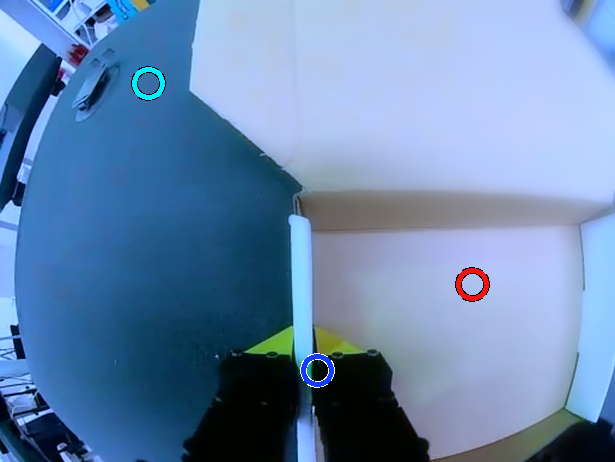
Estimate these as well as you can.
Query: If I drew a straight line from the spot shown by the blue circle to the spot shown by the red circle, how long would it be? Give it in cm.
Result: 8.3
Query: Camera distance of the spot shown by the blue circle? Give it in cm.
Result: 7.3
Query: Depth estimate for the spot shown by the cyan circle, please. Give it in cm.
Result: 17.9
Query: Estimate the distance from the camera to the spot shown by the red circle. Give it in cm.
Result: 10.0
